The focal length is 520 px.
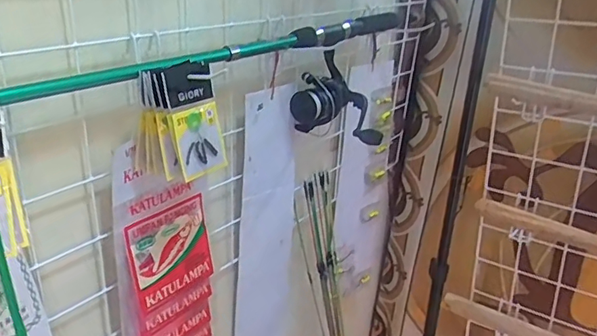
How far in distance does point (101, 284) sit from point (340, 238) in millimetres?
431

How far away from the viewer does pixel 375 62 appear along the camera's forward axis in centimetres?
76.5

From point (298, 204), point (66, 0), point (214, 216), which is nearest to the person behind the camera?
point (66, 0)

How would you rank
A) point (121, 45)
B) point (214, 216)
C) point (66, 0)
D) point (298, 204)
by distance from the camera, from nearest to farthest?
point (66, 0) < point (121, 45) < point (214, 216) < point (298, 204)

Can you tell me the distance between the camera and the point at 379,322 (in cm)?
109.7

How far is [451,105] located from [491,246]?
244 millimetres

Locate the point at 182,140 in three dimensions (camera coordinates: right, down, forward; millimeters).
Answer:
(-100, -24, 445)

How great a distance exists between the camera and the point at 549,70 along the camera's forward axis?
636 millimetres

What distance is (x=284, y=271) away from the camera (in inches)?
28.72

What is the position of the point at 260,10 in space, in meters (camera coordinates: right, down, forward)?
(-0.043, -0.177, 0.584)

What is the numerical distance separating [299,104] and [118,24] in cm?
25.1

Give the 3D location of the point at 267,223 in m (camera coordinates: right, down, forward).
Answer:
(-0.040, 0.071, 0.669)

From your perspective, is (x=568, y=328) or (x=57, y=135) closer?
(x=57, y=135)

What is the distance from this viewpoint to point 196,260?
559 mm

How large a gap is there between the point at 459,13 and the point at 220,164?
1.764ft

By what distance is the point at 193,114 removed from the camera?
0.448m

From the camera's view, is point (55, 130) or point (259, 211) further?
point (259, 211)

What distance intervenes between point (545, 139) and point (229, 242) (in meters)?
0.541

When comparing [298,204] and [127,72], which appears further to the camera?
[298,204]

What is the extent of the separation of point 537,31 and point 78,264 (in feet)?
1.946

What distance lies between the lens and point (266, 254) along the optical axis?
691 millimetres

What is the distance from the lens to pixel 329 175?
77.8 centimetres

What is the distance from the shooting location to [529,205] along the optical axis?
733 mm
